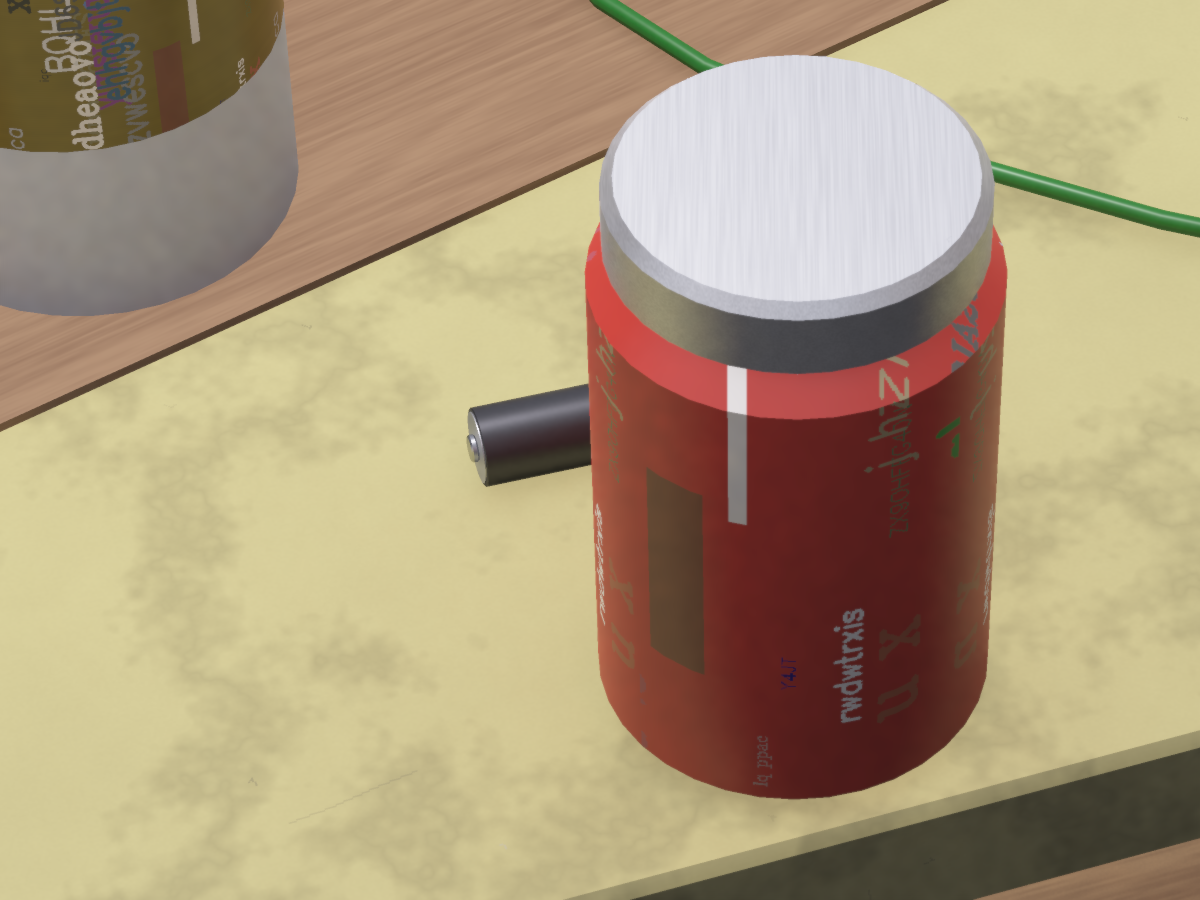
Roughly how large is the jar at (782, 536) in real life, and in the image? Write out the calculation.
Real size ~ 12.3 cm
Endpoints: (769, 797), (807, 56)
Apparent size = sqrt((807 - 769)**2 + (797 - 56)**2) = 742 px
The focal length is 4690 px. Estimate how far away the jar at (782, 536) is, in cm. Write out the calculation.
Distance = focal length * real size / apparent size = 4690 * 12.3 / 742 = 77.7 cm
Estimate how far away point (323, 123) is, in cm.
89.6
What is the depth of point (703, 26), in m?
0.914
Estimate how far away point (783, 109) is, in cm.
72.6
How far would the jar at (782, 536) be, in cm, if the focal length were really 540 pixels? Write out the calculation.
Distance = focal length * real size / apparent size = 540 * 12.3 / 742 = 9.0 cm
